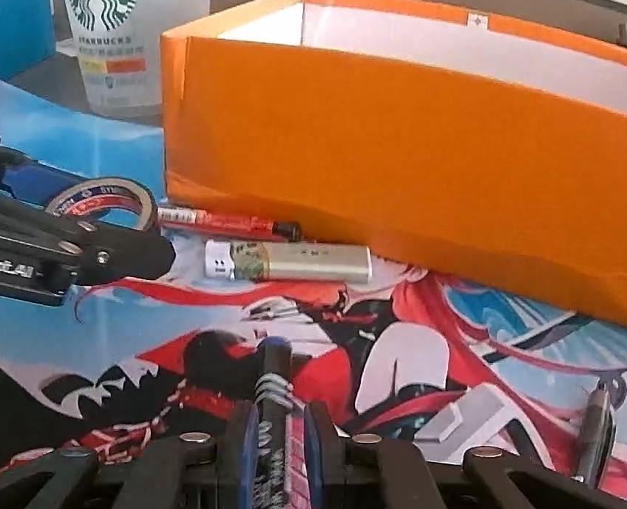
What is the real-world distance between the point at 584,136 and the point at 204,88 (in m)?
0.182

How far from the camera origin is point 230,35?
32.1 cm

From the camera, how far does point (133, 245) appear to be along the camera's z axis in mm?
181

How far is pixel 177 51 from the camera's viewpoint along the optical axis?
26.1 cm

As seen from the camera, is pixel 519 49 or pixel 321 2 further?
pixel 321 2

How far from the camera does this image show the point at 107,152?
37.6cm

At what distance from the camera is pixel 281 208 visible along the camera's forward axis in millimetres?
285

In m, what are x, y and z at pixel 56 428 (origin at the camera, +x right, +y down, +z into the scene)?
(-0.097, 0.066, 0.184)

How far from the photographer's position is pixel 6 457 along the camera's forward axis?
6.71 inches

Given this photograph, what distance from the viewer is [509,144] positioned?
222mm

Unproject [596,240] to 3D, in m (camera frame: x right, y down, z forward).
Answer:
(0.130, -0.008, 0.228)

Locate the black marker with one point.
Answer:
(272,442)

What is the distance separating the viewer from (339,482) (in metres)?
0.090

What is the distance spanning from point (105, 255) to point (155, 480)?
11.1cm

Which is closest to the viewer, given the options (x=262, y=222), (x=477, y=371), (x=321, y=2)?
(x=477, y=371)

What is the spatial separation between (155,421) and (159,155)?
0.231m

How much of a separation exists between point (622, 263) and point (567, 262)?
2.8 cm

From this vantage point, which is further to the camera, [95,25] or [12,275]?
[95,25]
